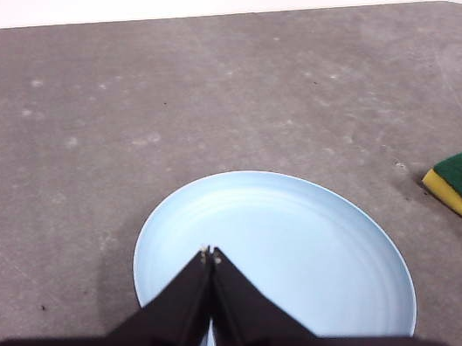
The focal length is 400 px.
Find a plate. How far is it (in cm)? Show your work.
Position in the image: (306, 247)
Endpoints: (143, 228), (409, 273)
Size in the image = sqrt((409 - 143)**2 + (273 - 228)**2) = 270 px
Actual size ~ 20.0 cm
Distance from the camera = focal length * actual size / size in the image = 400 * 20.0 / 270 = 29.6 cm
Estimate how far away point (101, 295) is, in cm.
28.5
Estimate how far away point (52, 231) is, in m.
0.326
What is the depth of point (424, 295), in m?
0.310
